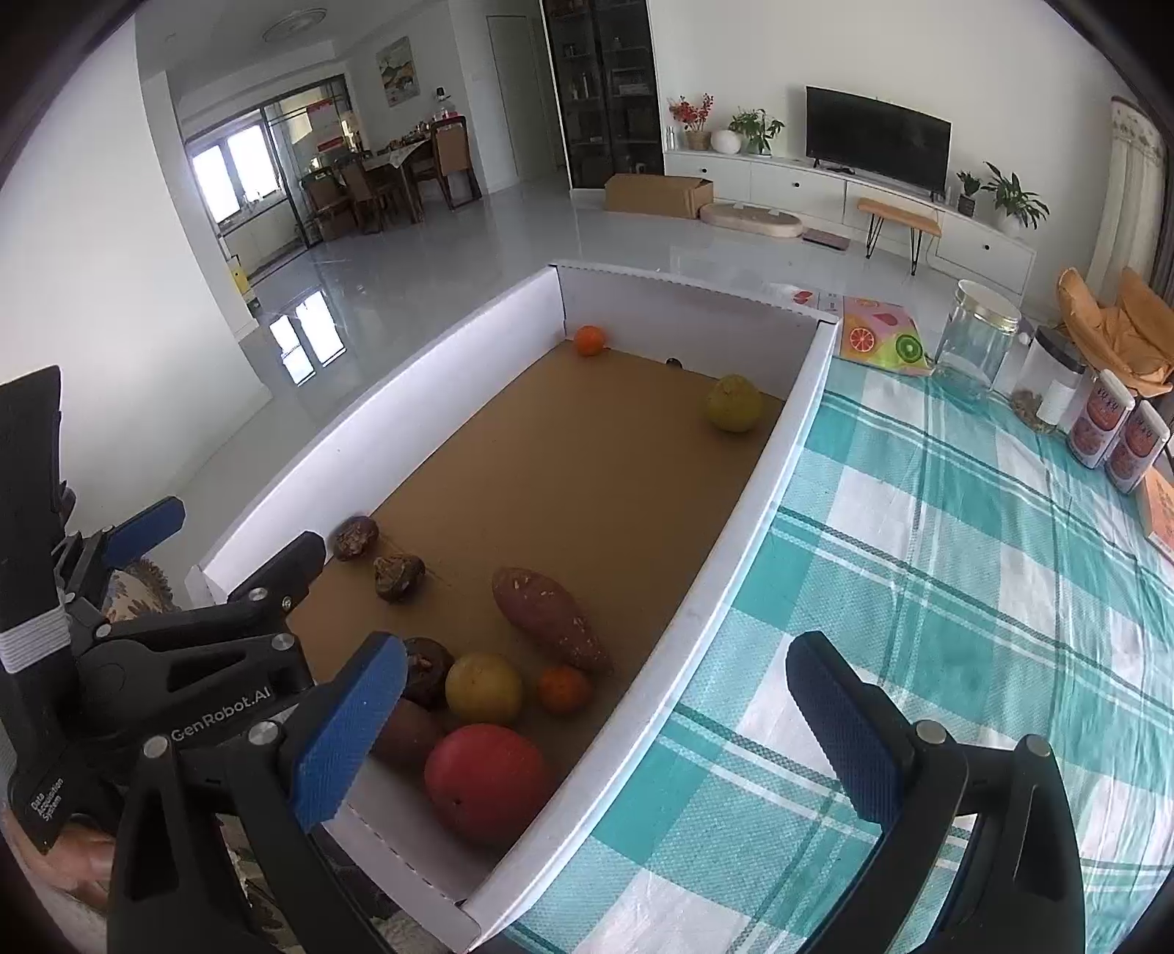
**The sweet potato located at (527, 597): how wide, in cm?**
approximately 3.7 centimetres

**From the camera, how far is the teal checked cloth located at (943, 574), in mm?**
approximately 277 millimetres

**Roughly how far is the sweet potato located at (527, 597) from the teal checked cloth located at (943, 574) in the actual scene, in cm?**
approximately 31.9 centimetres

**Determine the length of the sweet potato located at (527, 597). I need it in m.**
approximately 0.097 metres

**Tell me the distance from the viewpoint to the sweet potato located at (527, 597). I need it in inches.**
approximately 10.8 inches

